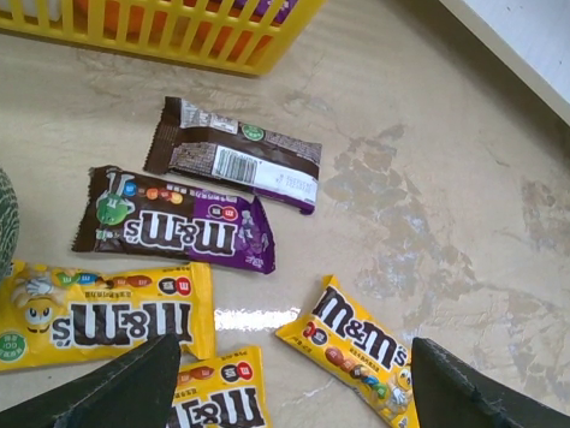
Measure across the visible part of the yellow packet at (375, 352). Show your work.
Actual size ≈ 4.9 cm
Edges: (348, 385), (391, 335)
Apparent size = √((391 - 348)² + (385 - 335)²) = 66 px
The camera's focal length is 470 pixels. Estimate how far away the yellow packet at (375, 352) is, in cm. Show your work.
Depth = focal length · actual size / apparent size = 470 · 4.9 / 66 = 34.9 cm
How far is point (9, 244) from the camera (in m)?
0.22
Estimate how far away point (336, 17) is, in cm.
44.1
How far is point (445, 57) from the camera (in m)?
0.49
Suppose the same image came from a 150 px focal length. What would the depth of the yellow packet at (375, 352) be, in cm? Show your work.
Depth = focal length · actual size / apparent size = 150 · 4.9 / 66 = 11.1 cm
